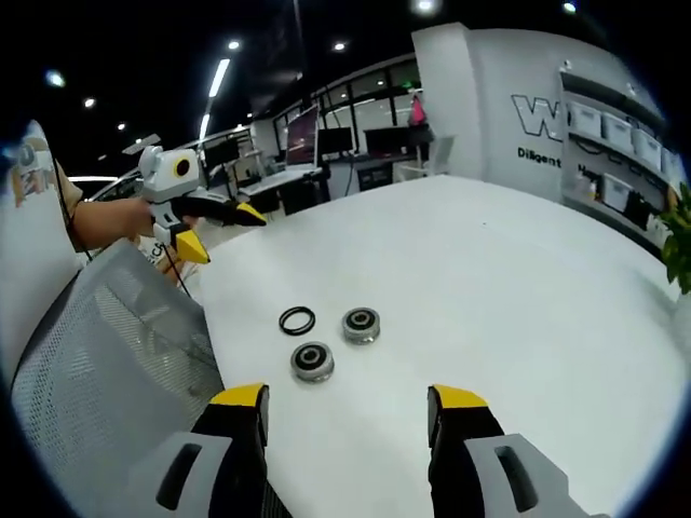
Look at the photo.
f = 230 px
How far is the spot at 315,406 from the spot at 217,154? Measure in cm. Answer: My estimate is 346.3 centimeters.
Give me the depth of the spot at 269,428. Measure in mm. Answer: Close to 161 millimeters.
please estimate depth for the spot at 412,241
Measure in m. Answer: It's 0.432 meters away.
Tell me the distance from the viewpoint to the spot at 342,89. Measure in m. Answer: About 3.045 meters.
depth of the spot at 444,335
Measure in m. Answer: Roughly 0.233 meters.
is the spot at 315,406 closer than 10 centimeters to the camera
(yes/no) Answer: No
